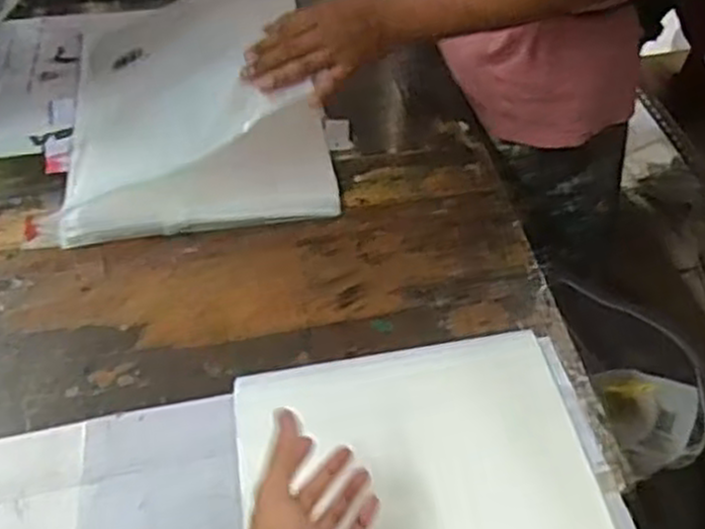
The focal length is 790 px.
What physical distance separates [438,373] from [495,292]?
133 mm

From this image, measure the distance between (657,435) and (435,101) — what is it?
20.50 inches

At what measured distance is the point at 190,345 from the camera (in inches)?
30.65

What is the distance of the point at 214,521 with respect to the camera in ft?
2.186

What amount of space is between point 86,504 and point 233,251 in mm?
293

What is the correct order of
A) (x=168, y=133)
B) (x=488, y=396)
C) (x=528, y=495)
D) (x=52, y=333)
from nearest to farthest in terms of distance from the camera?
(x=528, y=495) → (x=488, y=396) → (x=52, y=333) → (x=168, y=133)

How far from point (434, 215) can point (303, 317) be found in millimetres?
232

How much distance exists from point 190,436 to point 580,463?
0.344m

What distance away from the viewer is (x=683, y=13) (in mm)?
1505

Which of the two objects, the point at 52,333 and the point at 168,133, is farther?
the point at 168,133

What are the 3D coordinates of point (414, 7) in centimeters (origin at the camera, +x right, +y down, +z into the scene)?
(6.6, -27.0, 81.8)

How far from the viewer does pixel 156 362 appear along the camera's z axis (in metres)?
0.775

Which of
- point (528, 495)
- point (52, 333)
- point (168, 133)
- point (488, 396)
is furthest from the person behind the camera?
point (168, 133)

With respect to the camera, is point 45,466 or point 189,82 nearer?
point 45,466

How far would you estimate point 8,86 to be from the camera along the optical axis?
3.409 feet

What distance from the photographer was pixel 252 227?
2.925 ft

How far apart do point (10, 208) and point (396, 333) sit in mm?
457

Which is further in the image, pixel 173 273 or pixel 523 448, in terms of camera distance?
pixel 173 273

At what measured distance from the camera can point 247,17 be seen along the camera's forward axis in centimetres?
101.3

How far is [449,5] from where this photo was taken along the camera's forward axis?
0.816m

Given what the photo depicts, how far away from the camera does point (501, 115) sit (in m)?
1.008

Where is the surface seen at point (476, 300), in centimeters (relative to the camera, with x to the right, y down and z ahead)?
(13.1, 3.7, 82.5)

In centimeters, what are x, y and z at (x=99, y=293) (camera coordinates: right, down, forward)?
(-25.4, 2.8, 83.5)
